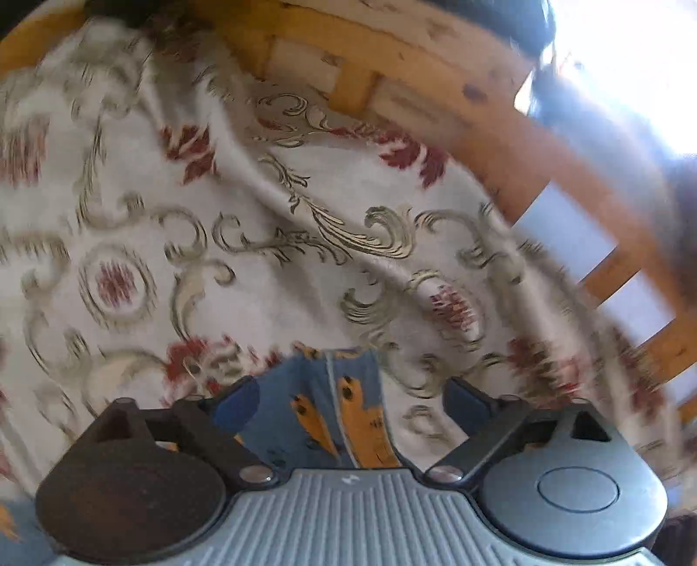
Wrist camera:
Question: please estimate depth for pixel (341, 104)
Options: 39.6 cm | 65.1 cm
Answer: 39.6 cm

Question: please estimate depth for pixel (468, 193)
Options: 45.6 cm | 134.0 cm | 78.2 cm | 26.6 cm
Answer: 26.6 cm

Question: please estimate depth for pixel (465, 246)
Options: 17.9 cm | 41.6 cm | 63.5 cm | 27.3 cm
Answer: 27.3 cm

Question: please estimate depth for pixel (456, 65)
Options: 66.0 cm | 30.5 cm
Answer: 30.5 cm

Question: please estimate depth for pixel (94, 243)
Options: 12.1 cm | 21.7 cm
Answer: 21.7 cm

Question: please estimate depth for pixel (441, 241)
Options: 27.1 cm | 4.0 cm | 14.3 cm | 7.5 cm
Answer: 27.1 cm

